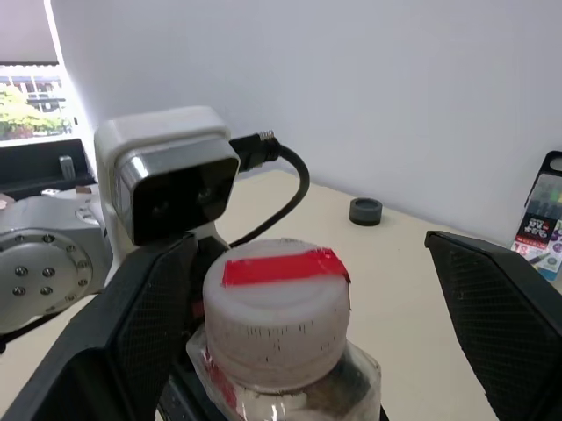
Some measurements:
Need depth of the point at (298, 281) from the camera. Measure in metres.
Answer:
approximately 0.085 metres
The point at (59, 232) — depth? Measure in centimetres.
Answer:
approximately 18.6 centimetres
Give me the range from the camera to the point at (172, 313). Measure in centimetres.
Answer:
approximately 7.8 centimetres
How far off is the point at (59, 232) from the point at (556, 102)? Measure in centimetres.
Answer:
approximately 62.5 centimetres
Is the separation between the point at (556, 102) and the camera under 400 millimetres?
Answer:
no
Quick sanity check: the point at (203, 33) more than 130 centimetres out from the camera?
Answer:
no
